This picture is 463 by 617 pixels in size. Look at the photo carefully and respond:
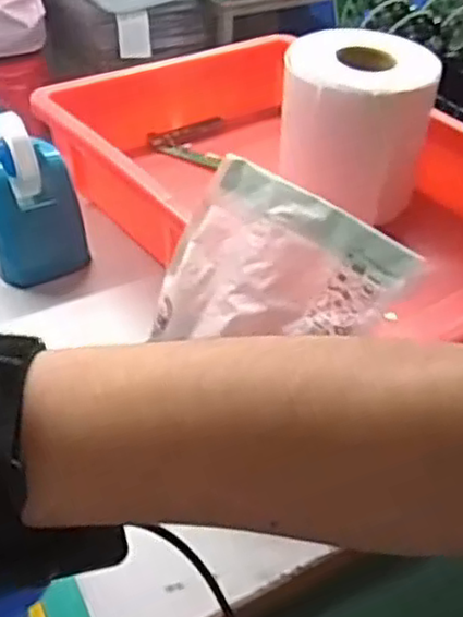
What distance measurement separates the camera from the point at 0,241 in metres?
0.486

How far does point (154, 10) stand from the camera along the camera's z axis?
248.3cm

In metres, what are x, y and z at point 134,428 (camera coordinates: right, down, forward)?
(-0.027, 0.034, 0.212)

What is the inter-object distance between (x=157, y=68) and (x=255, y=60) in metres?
0.081

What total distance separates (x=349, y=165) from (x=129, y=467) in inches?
13.65

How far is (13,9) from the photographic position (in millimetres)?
2542

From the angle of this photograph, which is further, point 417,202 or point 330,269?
point 417,202

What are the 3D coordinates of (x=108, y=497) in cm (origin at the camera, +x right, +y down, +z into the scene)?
(-3.5, 5.4, 21.5)

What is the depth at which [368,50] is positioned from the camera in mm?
532

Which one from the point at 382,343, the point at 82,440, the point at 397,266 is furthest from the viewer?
the point at 397,266

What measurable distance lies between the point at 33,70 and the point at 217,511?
8.754ft

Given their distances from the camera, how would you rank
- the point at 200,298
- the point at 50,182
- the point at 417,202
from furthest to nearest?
the point at 417,202, the point at 50,182, the point at 200,298

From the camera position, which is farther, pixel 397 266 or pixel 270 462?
pixel 397 266

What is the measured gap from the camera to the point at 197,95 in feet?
2.116

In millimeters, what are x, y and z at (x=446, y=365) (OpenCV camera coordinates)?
(65, 17, 227)

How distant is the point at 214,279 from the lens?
0.400 meters

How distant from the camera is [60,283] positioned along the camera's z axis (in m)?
0.502

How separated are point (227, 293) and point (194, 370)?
0.548 feet

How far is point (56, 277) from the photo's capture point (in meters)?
0.497

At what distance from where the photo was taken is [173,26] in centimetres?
251.6

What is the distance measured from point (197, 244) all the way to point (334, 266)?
0.262 ft

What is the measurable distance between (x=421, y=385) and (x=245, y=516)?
64mm

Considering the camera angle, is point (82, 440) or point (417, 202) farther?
point (417, 202)
